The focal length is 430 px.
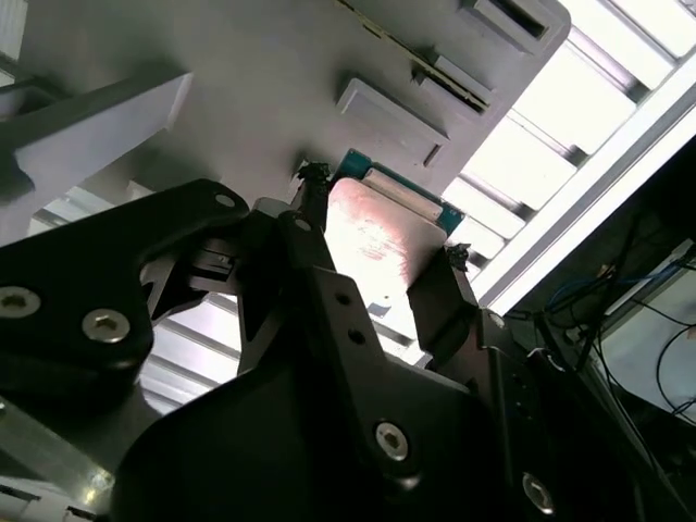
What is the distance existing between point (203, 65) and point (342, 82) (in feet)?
0.222

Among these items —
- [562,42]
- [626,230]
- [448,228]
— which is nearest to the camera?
[448,228]

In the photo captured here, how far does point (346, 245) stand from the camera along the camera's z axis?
145mm

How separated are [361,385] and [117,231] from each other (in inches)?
2.13

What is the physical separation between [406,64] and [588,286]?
116.1 centimetres

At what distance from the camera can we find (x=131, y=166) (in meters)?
0.238

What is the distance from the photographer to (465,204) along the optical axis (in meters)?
0.250

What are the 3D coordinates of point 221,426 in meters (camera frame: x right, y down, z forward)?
(-0.018, 0.024, 0.061)

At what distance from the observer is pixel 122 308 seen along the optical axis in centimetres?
6.8

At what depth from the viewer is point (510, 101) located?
0.694 feet

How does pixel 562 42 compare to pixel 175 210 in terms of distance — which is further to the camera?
pixel 562 42

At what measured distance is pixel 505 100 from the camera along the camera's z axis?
21.1 cm

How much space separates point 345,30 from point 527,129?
107 mm

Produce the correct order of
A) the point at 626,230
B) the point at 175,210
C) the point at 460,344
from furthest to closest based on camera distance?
1. the point at 626,230
2. the point at 460,344
3. the point at 175,210

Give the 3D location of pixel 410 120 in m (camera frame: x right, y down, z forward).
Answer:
(0.031, -0.067, 0.208)

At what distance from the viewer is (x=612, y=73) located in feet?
0.689

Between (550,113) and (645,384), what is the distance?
1.407 metres

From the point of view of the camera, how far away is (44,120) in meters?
0.124

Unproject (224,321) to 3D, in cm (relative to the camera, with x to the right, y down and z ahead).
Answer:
(-8.5, 4.4, 30.3)

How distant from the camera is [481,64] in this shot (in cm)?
20.3

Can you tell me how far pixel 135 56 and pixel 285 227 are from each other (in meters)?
0.162

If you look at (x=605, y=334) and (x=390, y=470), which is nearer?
(x=390, y=470)

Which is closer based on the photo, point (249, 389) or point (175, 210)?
point (249, 389)
